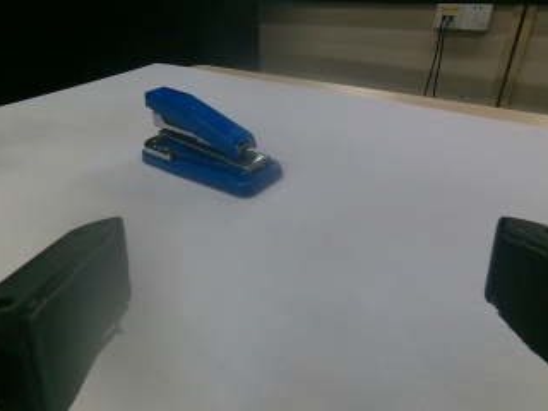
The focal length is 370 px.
**How far away does the stapler seen at (201, 149) sit from the point where this was shot?**
The camera is 30.5 centimetres from the stapler seen at (201, 149).

**What's the actual width across the stapler seen at (201, 149)?**
I'd put it at 5.6 centimetres.

